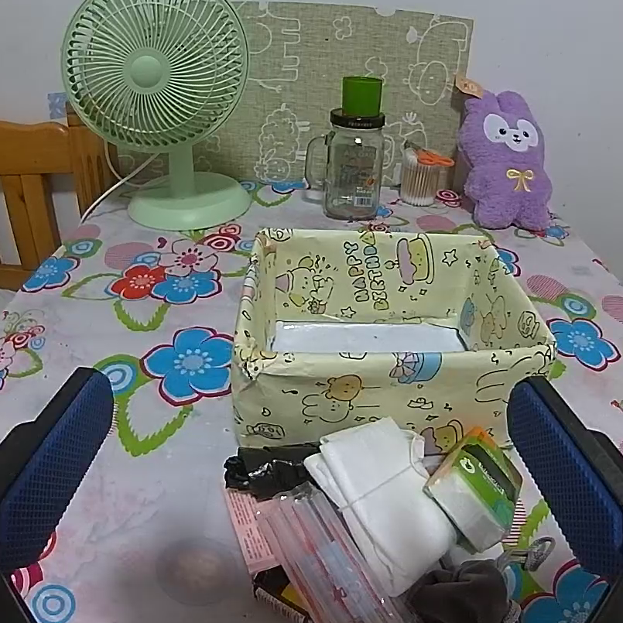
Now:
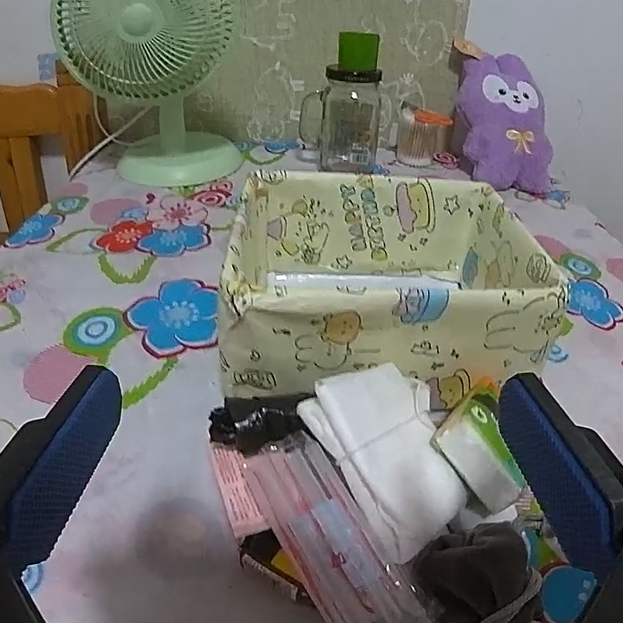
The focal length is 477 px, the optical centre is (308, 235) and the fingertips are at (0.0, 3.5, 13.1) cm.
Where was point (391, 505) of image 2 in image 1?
[387, 547]
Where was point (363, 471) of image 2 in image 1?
[362, 518]
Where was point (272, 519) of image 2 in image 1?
[282, 558]
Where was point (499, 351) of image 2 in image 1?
[489, 404]
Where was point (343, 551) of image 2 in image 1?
[344, 586]
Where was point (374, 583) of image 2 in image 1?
[370, 614]
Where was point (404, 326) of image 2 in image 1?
[401, 386]
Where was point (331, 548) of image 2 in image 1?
[334, 584]
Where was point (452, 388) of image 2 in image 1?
[446, 436]
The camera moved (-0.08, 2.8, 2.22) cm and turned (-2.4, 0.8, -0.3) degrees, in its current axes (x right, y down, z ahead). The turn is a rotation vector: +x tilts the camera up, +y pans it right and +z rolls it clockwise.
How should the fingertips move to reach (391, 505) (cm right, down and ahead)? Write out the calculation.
In image 1: (387, 547)
Lens distortion: too large to triangulate
Estimated depth: about 17.5 cm
Right of the camera: about 3.5 cm
Down from the camera: about 11.3 cm
Offset = (right, down, depth) - fingertips = (3.5, 11.3, 17.5) - (0.0, 3.5, 13.1) = (3.5, 7.8, 4.4) cm
If I closed now, would that point be between the fingertips? no
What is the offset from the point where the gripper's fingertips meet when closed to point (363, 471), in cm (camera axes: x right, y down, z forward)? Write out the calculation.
In image 1: (362, 518)
Lens distortion: too large to triangulate
Estimated depth: about 18.3 cm
Right of the camera: about 2.3 cm
Down from the camera: about 9.9 cm
Offset = (right, down, depth) - fingertips = (2.3, 9.9, 18.3) - (0.0, 3.5, 13.1) = (2.3, 6.4, 5.2) cm
If I closed now, would that point be between the fingertips? no
